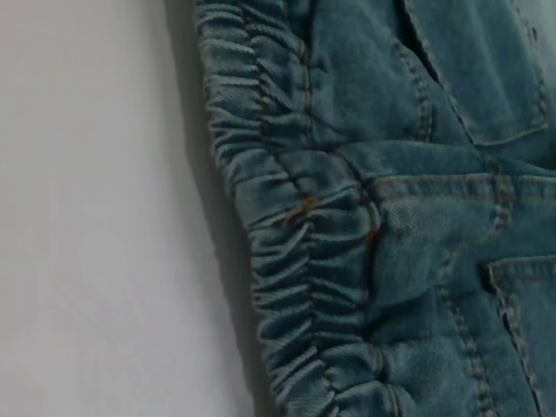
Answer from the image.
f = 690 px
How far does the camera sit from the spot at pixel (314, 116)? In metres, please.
0.24
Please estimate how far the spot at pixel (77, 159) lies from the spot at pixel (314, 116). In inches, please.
3
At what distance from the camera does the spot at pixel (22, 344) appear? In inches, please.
7
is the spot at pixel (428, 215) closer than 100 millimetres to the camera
No.
